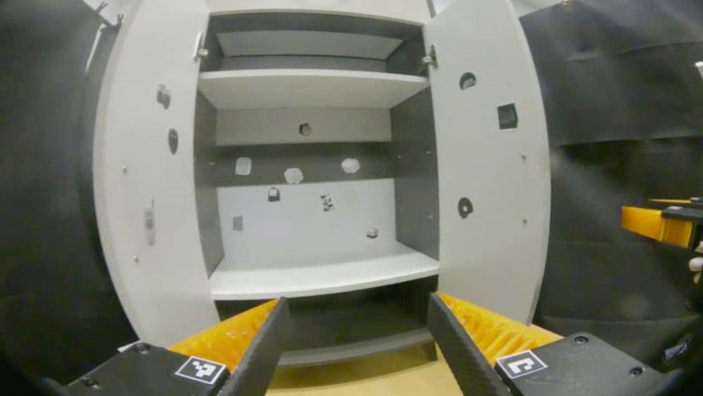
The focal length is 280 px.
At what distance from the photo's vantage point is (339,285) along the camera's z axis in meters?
0.502

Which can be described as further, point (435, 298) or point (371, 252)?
point (371, 252)

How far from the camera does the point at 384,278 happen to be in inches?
20.63

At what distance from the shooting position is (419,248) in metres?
0.653

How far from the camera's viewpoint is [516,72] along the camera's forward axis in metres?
0.303

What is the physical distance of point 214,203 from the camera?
24.57 inches

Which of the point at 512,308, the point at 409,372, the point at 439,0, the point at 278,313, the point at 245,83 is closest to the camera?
the point at 278,313

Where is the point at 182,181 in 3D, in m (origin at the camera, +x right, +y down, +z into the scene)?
(-0.252, -0.023, 0.359)

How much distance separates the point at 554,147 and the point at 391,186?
2.532 ft

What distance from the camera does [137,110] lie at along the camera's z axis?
0.208 meters

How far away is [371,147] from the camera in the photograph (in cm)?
76.5

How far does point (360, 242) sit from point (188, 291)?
20.40 inches

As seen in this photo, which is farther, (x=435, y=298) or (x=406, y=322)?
(x=406, y=322)

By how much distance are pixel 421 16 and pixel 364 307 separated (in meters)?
0.857

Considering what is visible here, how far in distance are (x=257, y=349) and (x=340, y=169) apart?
669mm

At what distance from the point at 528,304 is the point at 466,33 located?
0.510m

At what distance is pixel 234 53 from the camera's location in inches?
23.92

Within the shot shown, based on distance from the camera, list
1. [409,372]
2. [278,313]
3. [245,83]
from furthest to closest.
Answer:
[409,372] > [245,83] > [278,313]

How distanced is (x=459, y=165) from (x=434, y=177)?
0.096 m

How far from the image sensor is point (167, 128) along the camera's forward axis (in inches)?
11.63

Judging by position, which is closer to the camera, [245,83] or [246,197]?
[245,83]

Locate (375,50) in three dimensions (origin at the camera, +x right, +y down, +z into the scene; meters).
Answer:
(0.064, -0.457, 0.659)

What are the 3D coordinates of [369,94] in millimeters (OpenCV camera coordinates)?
(42, -281, 623)
